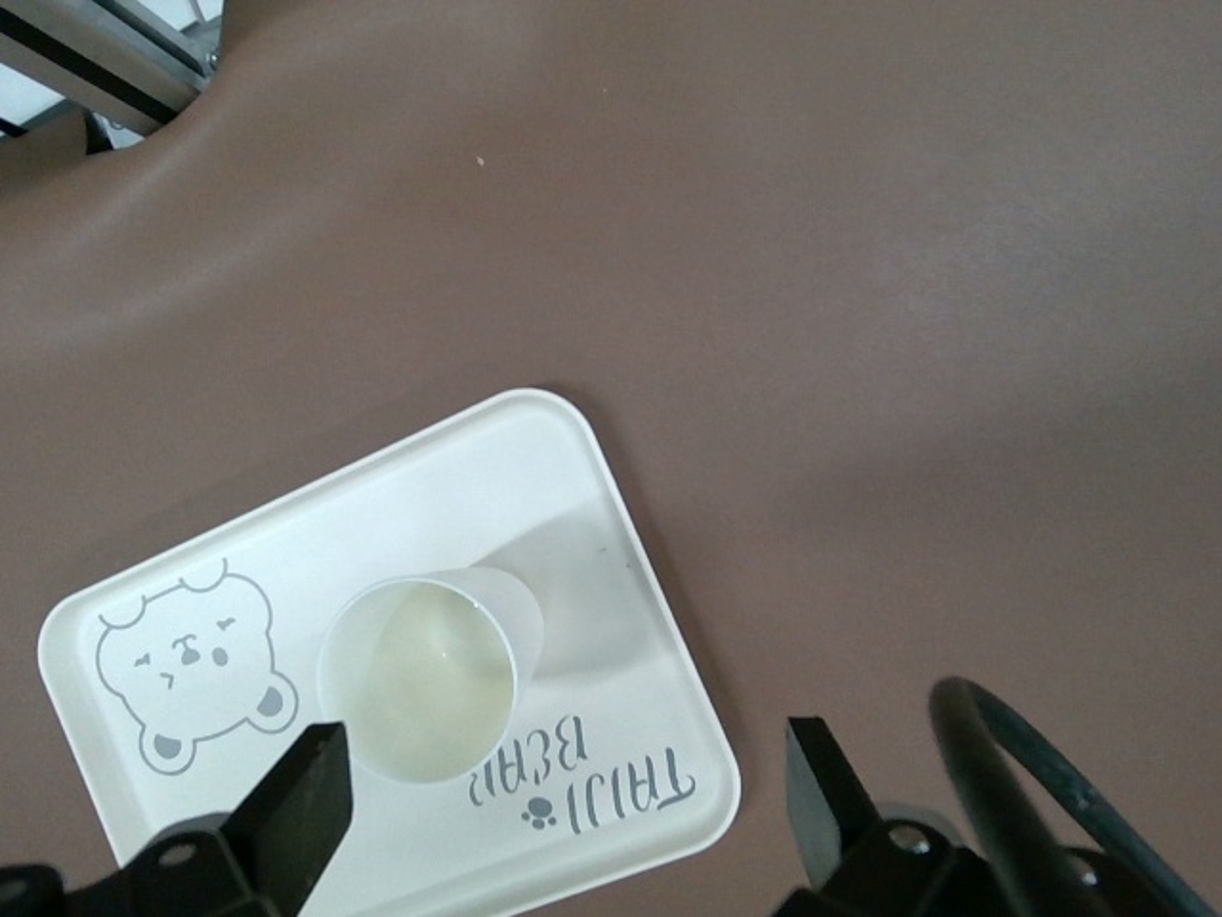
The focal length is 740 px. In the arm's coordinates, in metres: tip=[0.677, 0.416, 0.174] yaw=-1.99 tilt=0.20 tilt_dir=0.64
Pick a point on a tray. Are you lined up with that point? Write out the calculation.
Tray: pixel (608, 784)
Where the gripper would land: (653, 590)
Error right in the picture: about -0.022 m
Error up in the picture: about -0.092 m
Picture right, in the arm's axes = (cos(yaw), sin(yaw)) = (cos(-1.99), sin(-1.99)) = (-0.407, -0.913)
Picture up, in the arm's axes = (-sin(yaw), cos(yaw)) = (0.913, -0.407)
Move = error right * picture right + error up * picture up = -0.022 * (-0.407, -0.913) + (-0.092) * (0.913, -0.407) = (-0.075, 0.058) m
Target = tip + move = (0.677, 0.416) + (-0.075, 0.058) = (0.602, 0.474) m
Length of the move = sqrt((-0.075)^2 + 0.058^2) = 0.095 m
Lined up (within 0.02 m)? 0.095 >= 0.02, so no
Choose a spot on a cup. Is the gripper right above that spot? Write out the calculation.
Cup: pixel (426, 663)
Where the gripper would land: (653, 590)
Error right in the picture: about -0.104 m
Error up in the picture: about -0.035 m
Picture right, in the arm's axes = (cos(yaw), sin(yaw)) = (cos(-1.99), sin(-1.99)) = (-0.407, -0.913)
Picture up, in the arm's axes = (-sin(yaw), cos(yaw)) = (0.913, -0.407)
Move = error right * picture right + error up * picture up = -0.104 * (-0.407, -0.913) + (-0.035) * (0.913, -0.407) = (0.010, 0.109) m
Target = tip + move = (0.677, 0.416) + (0.010, 0.109) = (0.687, 0.525) m
Length of the move = sqrt(0.010^2 + 0.109^2) = 0.109 m
Lined up (within 0.02 m)? 0.109 >= 0.02, so no
